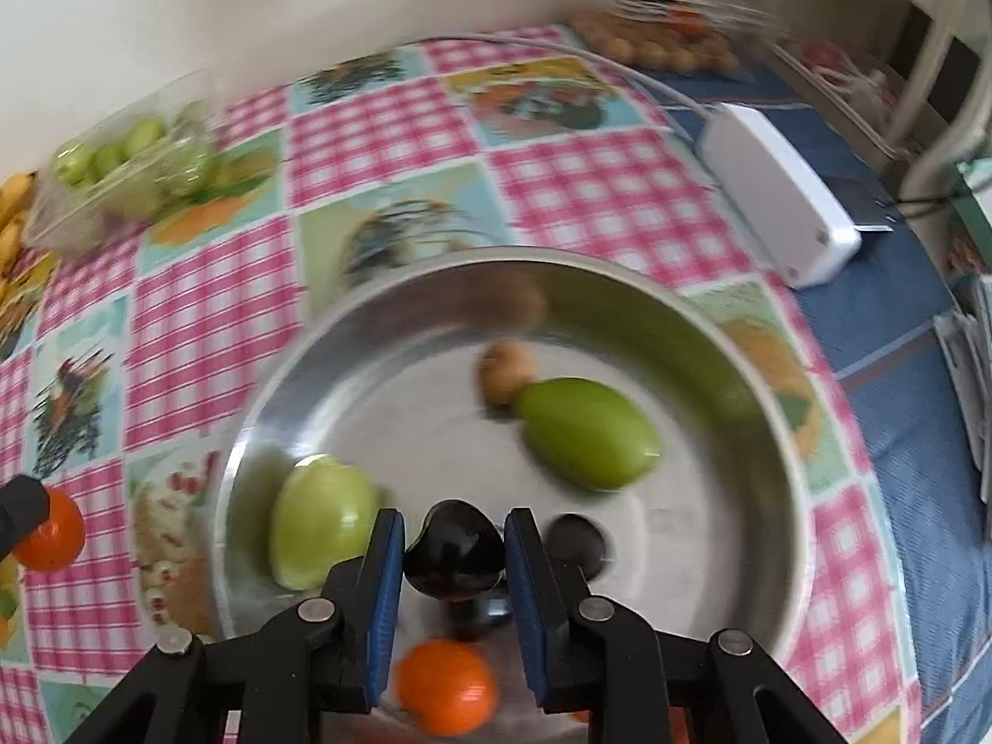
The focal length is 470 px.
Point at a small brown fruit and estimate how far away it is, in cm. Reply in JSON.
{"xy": [506, 368], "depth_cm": 18.4}
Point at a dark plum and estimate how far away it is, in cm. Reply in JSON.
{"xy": [455, 554], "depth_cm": 12.0}
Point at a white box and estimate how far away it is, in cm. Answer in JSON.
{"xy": [782, 209], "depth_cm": 19.0}
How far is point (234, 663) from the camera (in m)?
0.07
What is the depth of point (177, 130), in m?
0.24
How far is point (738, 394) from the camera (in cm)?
16.1
